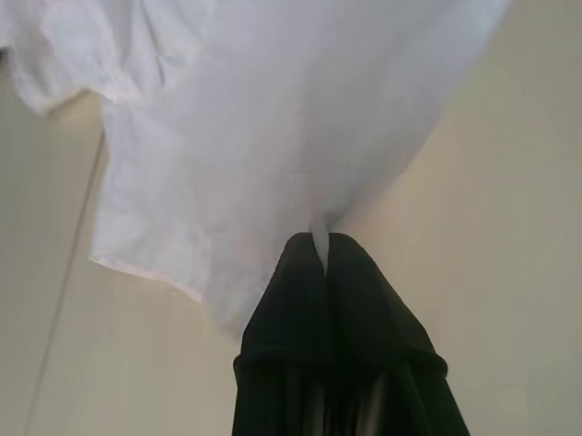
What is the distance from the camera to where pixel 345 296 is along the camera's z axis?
65 millimetres

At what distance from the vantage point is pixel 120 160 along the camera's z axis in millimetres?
241

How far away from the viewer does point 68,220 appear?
0.882ft

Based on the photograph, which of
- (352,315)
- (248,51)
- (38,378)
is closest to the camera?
(352,315)

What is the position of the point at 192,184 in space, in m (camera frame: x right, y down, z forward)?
(-0.059, -0.020, 0.216)

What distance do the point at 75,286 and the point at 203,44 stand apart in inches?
7.44

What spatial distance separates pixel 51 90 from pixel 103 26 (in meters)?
0.068

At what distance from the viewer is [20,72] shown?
278 mm

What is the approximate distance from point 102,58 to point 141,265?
144 mm

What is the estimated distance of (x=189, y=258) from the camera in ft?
0.718

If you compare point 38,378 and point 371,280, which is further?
point 38,378

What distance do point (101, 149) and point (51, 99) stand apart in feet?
0.182

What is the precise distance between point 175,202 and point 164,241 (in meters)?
0.026

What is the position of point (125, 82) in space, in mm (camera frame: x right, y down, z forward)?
(-110, -90, 240)

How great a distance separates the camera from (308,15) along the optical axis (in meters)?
0.185

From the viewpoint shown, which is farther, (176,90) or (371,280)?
(176,90)

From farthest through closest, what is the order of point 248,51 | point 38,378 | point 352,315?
point 38,378
point 248,51
point 352,315

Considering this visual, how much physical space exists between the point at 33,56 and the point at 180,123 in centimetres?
15.1

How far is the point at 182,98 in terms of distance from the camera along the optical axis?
224 mm

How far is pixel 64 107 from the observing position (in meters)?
0.275

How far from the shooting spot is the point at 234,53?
0.683 feet

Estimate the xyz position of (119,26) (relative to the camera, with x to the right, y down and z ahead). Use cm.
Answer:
(-11.5, -12.9, 24.2)

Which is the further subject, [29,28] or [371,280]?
[29,28]
